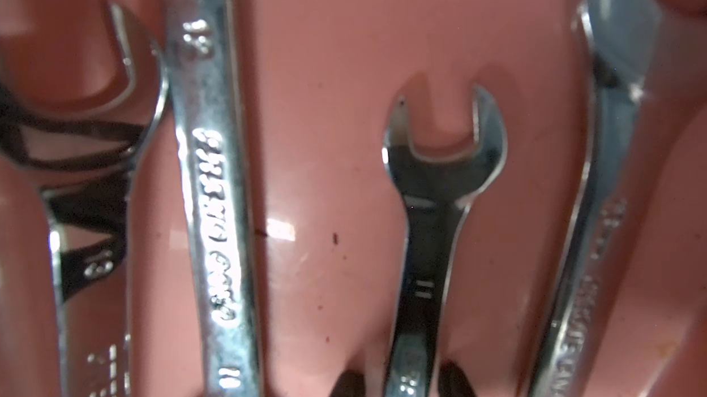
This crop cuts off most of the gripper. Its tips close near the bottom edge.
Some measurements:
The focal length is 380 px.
The gripper-frame move from the fingertips to the long slim wrench at (441, 187) is 0.9 cm to the right, 5.3 cm up and 0.2 cm forward.
